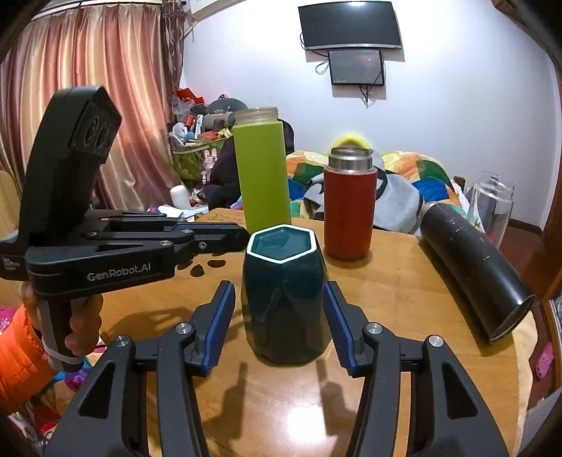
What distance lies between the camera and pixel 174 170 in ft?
6.035

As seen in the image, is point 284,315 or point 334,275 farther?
point 334,275

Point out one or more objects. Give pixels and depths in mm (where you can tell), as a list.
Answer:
- wooden table (403, 298): 189 mm
- dark teal hexagonal cup (285, 298): 120 mm
- red flask (349, 207): 221 mm
- clear glass jar (492, 204)
- tall green bottle (261, 175): 253 mm
- black flask (470, 267)

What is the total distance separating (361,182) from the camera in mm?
204

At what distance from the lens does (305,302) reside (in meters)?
0.125

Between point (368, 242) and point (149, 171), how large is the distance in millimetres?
1909

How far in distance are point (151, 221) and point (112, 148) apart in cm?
180.3

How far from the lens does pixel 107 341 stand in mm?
161

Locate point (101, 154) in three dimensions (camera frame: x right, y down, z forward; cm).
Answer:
(-12.9, -5.8, 11.3)

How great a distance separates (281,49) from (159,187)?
1.609 metres

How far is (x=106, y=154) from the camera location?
0.125 meters

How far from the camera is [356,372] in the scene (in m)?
0.061

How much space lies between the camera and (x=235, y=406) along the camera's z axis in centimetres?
11.6

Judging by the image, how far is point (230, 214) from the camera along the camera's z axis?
0.414m

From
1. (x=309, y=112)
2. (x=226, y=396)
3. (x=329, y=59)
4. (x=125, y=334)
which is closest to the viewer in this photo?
(x=226, y=396)

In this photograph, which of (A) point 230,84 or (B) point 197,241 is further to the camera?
(A) point 230,84

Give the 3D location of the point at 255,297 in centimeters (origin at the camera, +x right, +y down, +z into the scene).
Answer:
(-1.3, 3.9, 12.7)

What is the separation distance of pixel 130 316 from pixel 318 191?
1.645 feet
